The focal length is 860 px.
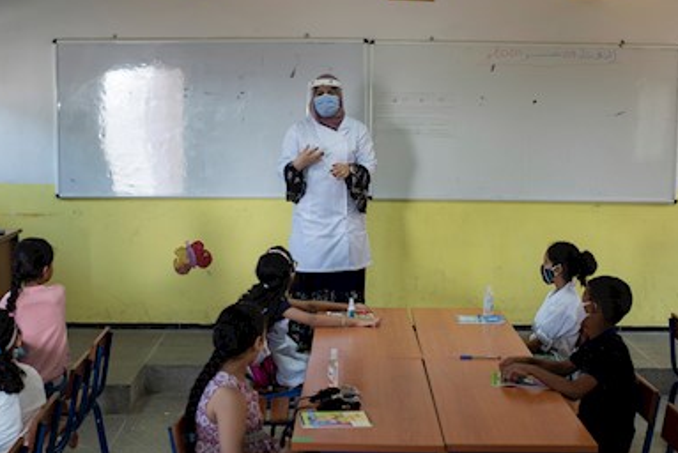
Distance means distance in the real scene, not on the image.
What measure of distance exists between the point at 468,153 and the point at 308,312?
246cm

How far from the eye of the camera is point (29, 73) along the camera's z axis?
20.9 ft

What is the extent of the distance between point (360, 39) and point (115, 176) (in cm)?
207

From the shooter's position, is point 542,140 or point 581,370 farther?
point 542,140

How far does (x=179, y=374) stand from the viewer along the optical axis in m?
5.65

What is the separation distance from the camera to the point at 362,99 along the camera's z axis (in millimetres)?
6320

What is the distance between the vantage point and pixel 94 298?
21.5ft

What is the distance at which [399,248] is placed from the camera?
6.47 m

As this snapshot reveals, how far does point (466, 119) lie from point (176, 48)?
218 cm

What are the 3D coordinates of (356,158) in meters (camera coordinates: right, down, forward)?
(0.11, -0.41, 5.19)

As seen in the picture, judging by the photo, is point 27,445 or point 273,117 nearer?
point 27,445

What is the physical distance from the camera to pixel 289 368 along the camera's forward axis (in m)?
4.17

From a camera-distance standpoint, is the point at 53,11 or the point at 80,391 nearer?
the point at 80,391

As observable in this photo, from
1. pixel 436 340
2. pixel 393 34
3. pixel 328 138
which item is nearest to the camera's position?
pixel 436 340

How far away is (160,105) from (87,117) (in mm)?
549

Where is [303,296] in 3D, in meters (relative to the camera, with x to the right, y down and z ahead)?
(-0.21, 0.42, 5.16)

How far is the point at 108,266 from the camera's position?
6526 mm

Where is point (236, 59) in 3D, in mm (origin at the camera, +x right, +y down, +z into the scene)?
(-747, -1217, 6305)

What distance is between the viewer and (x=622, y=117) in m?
6.37

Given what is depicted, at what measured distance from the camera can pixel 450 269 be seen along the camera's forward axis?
21.4ft

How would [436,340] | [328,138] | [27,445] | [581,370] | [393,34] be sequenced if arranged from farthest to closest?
1. [393,34]
2. [328,138]
3. [436,340]
4. [581,370]
5. [27,445]

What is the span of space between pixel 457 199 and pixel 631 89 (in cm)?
150

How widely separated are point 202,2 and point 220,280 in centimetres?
205
